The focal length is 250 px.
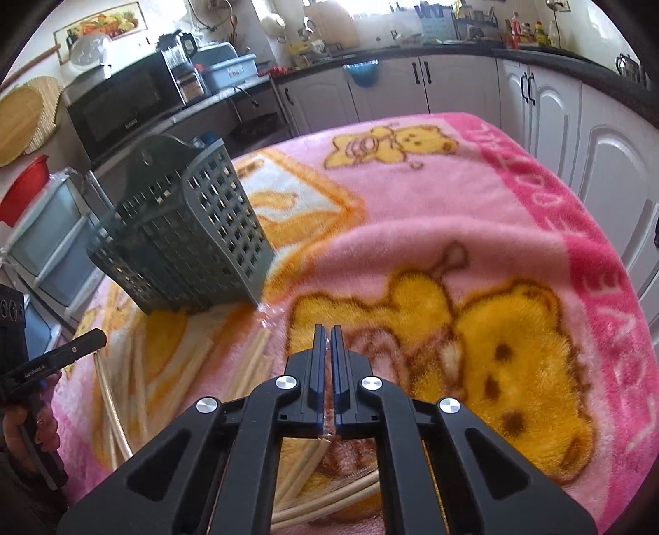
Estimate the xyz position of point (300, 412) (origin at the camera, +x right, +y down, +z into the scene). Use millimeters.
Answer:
(-8, 44, 70)

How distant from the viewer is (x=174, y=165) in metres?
0.19

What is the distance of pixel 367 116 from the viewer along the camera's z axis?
123.3 centimetres

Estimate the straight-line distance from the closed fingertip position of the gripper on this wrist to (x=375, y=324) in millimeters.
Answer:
46

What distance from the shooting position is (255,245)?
0.22 metres

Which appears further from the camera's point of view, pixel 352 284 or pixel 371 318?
pixel 352 284

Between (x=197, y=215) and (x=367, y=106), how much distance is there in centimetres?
139.9

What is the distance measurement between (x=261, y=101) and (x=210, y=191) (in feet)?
5.17

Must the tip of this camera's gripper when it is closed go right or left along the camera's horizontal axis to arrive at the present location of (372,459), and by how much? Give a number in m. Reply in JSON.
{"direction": "right", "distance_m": 0.023}

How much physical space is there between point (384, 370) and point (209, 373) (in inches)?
5.20

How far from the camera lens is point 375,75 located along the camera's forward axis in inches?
38.66

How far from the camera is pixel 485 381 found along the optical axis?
11.3cm

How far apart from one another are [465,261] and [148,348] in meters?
0.31

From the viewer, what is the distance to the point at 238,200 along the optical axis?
0.19 meters

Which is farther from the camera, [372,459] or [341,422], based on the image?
[372,459]

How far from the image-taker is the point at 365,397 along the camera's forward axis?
0.07m

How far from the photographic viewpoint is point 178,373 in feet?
0.58

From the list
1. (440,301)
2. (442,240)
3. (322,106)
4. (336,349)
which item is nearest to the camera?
(336,349)

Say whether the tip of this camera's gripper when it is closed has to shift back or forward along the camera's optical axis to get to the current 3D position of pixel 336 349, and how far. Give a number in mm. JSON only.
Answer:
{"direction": "back", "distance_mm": 27}

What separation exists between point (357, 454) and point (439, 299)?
0.11 m

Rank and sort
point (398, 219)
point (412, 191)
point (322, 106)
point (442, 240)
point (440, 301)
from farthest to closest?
point (322, 106)
point (412, 191)
point (398, 219)
point (442, 240)
point (440, 301)

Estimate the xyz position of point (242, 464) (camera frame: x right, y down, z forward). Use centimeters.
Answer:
(-2.0, 4.7, 4.5)

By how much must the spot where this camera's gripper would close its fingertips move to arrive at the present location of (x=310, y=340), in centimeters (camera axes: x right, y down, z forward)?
(-1.2, 1.1, 4.0)

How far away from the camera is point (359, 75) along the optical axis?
0.98 metres

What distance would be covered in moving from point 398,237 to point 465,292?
69 millimetres

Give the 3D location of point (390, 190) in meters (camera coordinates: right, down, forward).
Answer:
(0.070, -0.089, 0.264)

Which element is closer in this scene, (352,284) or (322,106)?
(352,284)
